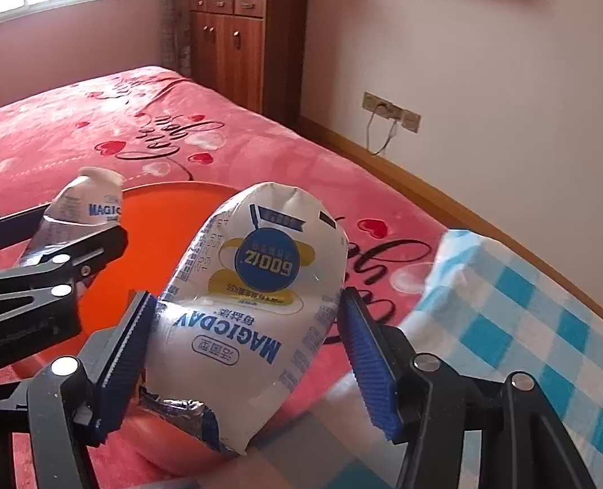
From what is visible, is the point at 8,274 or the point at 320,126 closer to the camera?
the point at 8,274

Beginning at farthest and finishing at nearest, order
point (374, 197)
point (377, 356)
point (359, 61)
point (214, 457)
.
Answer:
1. point (359, 61)
2. point (374, 197)
3. point (214, 457)
4. point (377, 356)

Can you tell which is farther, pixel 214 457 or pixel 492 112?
pixel 492 112

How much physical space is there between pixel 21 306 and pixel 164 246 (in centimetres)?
21.9

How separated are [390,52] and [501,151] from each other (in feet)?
2.256

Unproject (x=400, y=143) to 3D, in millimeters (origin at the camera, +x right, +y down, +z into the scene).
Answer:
(504, -489, 1642)

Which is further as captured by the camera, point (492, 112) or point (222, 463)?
point (492, 112)

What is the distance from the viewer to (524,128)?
1.133 m

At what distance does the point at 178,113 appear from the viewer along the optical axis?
952mm

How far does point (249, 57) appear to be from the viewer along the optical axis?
1748 mm

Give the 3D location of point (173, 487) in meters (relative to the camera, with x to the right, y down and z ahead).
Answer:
(-0.093, 0.202, 0.219)

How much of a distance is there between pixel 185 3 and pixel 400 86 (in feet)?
5.566

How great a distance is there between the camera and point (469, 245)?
1.580 feet

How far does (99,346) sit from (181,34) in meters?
2.730

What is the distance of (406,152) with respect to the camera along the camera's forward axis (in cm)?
164.3

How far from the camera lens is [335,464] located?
24.4 cm

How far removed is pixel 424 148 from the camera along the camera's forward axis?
1.553m

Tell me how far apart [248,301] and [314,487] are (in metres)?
0.217

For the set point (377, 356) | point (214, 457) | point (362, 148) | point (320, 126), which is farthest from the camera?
point (320, 126)

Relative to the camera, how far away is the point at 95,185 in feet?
0.589

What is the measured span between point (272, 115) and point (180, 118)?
1130 mm

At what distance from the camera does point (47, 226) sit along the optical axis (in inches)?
6.58

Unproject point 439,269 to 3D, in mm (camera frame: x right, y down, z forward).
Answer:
(206, 40, 493)
